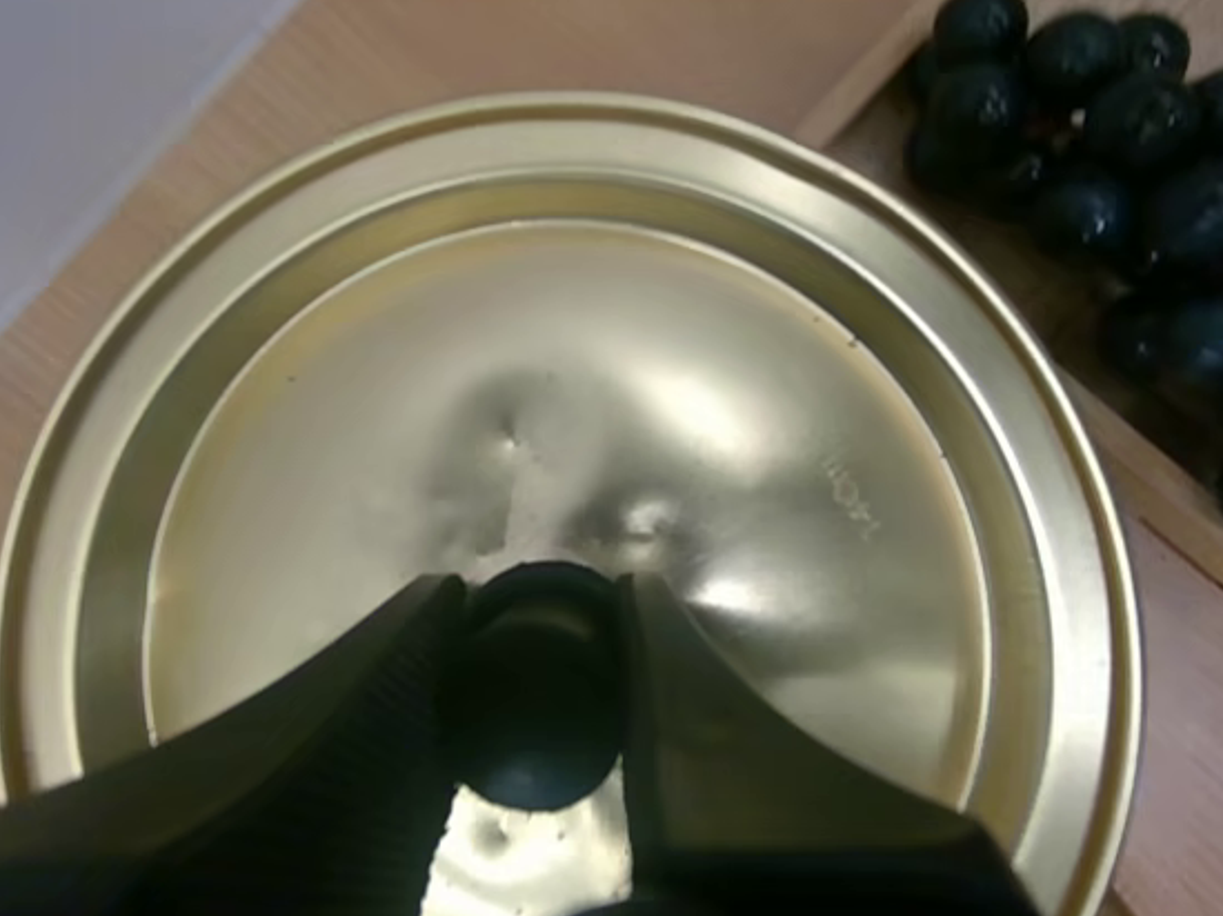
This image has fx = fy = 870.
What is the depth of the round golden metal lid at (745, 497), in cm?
13.6
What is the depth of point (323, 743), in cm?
7.3
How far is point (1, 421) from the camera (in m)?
0.26
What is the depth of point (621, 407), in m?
0.15
